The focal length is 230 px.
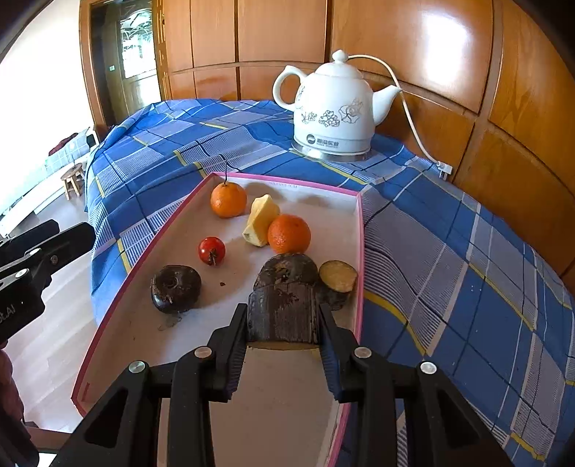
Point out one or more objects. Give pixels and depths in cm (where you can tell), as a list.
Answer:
- blue checked cloth [452,258]: 22.8 cm
- pink-rimmed tray [360,258]: 18.1 cm
- small red tomato [211,251]: 18.8 cm
- white floral kettle [333,111]: 31.1 cm
- yellow wedge [260,221]: 20.5 cm
- small stool [73,179]

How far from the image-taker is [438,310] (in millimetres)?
179

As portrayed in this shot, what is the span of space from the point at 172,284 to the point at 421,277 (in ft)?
0.789

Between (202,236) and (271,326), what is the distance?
169 millimetres

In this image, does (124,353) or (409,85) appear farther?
(409,85)

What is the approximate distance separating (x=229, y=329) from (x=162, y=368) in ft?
0.113

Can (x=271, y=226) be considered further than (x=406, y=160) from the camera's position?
No

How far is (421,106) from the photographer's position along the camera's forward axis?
35.6 cm

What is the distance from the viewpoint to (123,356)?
130 mm

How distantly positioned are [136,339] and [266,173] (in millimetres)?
277

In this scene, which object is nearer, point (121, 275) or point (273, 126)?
point (121, 275)

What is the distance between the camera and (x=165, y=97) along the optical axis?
116.7 cm

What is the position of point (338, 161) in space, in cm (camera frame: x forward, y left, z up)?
(36.8, -8.7, 12.4)

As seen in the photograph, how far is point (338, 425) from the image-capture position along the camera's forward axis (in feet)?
0.304

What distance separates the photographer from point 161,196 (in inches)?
10.86

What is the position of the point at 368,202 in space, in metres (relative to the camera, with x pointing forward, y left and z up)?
(0.275, -0.103, 0.041)

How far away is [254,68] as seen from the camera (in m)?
0.605

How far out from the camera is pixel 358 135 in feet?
1.107
